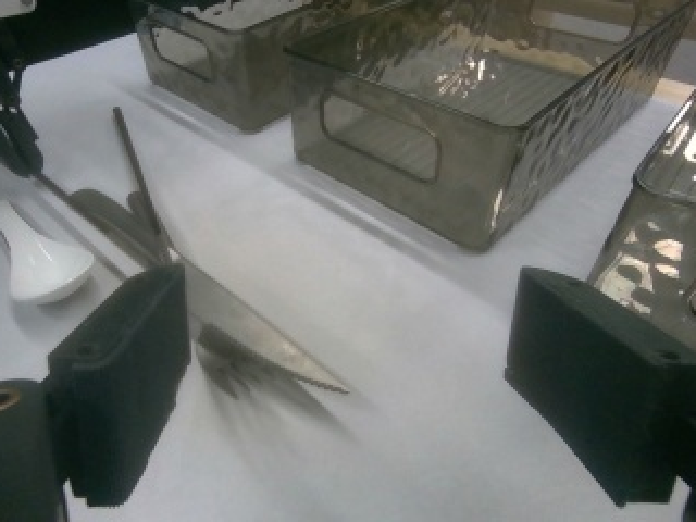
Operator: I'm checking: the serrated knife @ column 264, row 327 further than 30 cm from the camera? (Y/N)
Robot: N
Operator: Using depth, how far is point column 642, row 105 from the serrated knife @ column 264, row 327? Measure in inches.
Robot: 13.7 in
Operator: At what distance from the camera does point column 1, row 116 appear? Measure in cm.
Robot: 27.5 cm
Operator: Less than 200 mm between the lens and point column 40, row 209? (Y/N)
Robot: N
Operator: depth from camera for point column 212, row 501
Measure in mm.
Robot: 170 mm
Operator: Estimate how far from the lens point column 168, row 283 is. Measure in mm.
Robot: 86 mm
